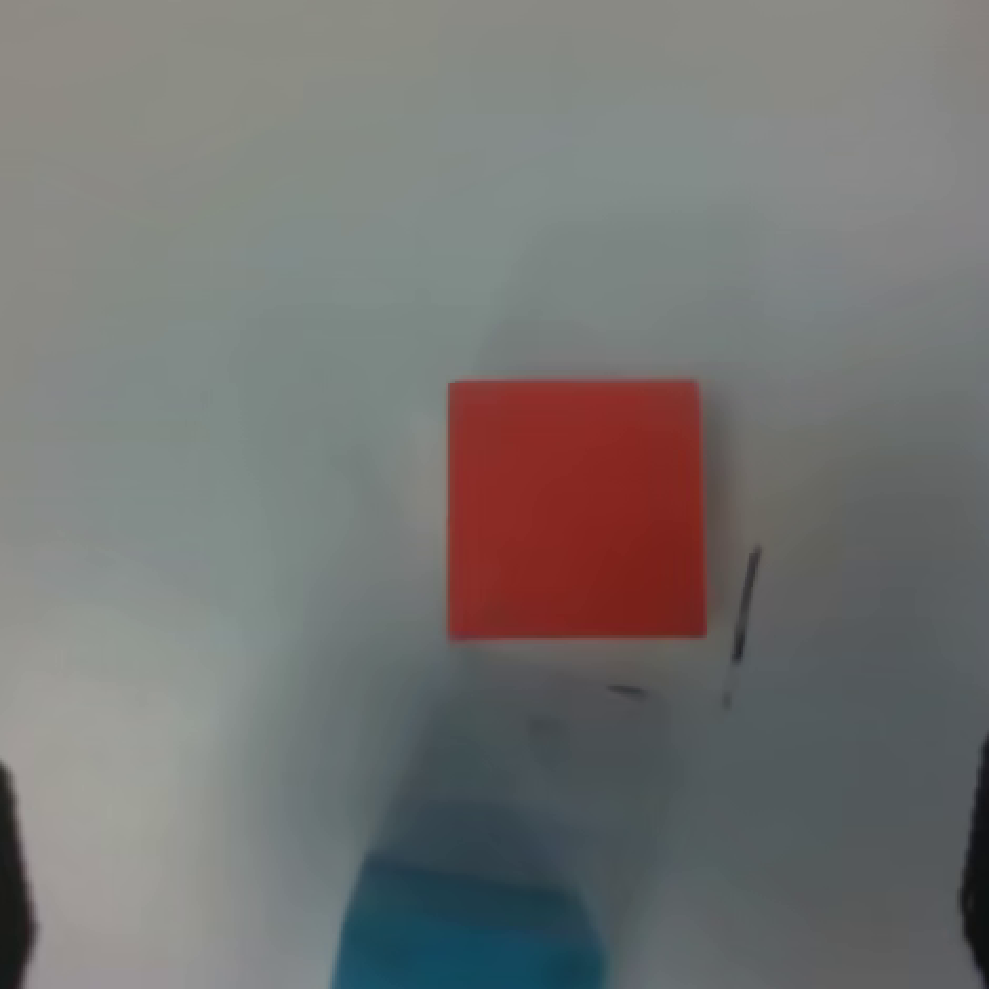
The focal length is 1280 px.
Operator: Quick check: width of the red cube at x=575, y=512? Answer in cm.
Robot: 3.9 centimeters.
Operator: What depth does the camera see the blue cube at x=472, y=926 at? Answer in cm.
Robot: 19.0 centimeters.
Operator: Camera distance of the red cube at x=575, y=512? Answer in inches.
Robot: 7.6 inches.
